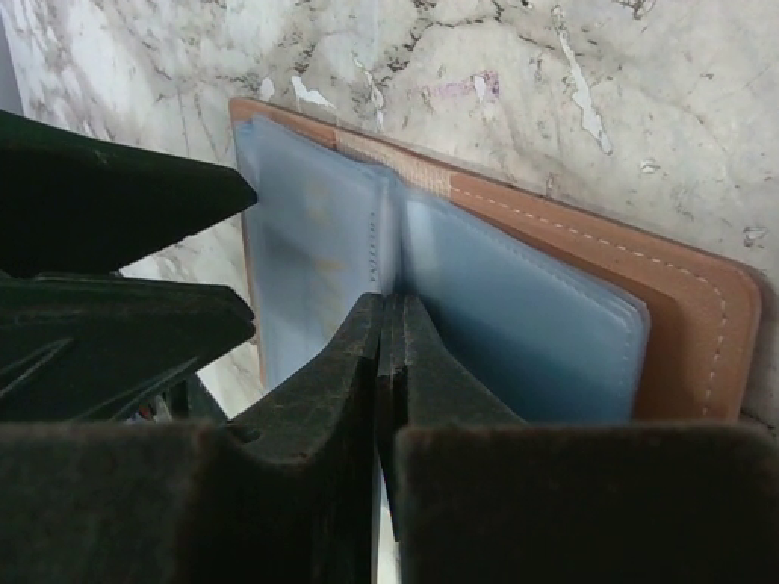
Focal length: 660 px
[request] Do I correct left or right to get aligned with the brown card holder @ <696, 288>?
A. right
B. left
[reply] A. right
